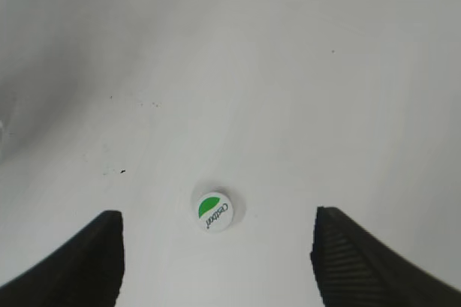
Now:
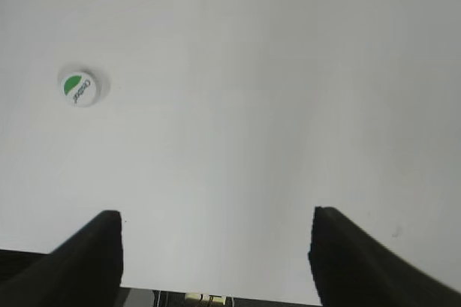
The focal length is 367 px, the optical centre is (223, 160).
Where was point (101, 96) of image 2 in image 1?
[233, 222]
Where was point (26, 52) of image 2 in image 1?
[165, 164]
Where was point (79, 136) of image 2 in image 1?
[200, 264]
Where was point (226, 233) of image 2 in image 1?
out of view
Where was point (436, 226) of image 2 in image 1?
out of view
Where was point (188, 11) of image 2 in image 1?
[345, 145]
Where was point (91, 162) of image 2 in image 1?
[208, 296]
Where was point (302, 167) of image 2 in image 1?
out of view
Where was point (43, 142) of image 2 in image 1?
[161, 263]
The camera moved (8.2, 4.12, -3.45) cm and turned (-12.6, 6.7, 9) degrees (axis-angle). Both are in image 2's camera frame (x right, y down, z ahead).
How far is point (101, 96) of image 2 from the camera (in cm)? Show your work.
Match in image 1: (233, 222)
Lens distortion: small
Corrected for the turn = (233, 222) rotated by (12.6, -6.7, -9) degrees = (193, 142)
Parallax in x = 193 − 101 = 92 px
Pixels from centre = 193 − 223 = -30 px
Depth = (focal length × move right − pixels from centre × move ahead) / parallax = (367 × 8.2 − (-30) × (-3.45)) / 92 = (3009.4 − 103.5) / 92 = 2905.9 / 92 = 31.6 cm
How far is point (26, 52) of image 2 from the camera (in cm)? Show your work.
Match in image 1: (165, 164)
Lens distortion: small
Corrected for the turn = (165, 164) rotated by (12.6, -6.7, -9) degrees = (113, 95)
Parallax in x = 113 − 26 = 87 px
Pixels from centre = 113 − 223 = -110 px
Depth = (focal length × move right − pixels from centre × move ahead) / parallax = (367 × 8.2 − (-110) × (-3.45)) / 87 = (3009.4 − 379.5) / 87 = 2629.9 / 87 = 30.2 cm
